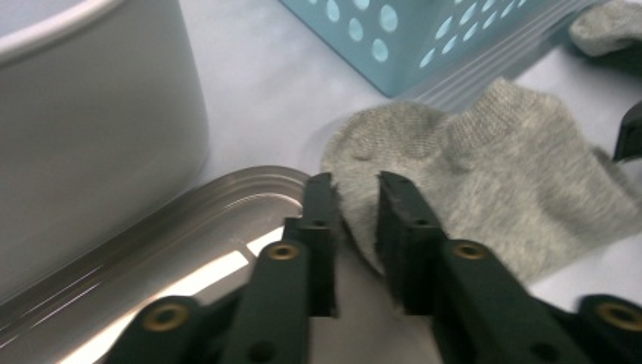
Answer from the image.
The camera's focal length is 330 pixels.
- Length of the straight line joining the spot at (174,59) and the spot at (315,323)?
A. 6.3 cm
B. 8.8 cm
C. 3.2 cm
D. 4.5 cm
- B. 8.8 cm
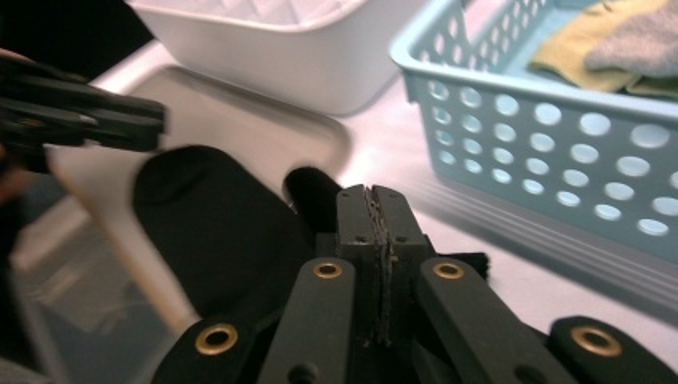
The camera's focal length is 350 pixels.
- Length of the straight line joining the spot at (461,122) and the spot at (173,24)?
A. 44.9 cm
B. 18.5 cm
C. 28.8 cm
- C. 28.8 cm
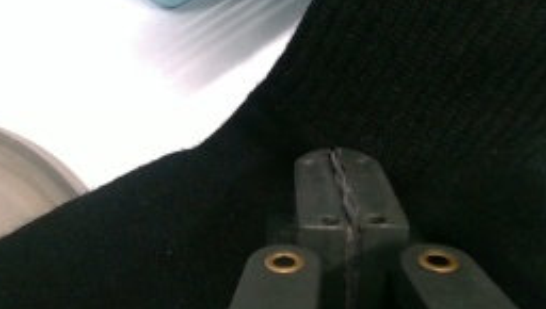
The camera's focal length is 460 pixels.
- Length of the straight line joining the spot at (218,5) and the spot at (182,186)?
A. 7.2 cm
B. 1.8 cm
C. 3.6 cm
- A. 7.2 cm
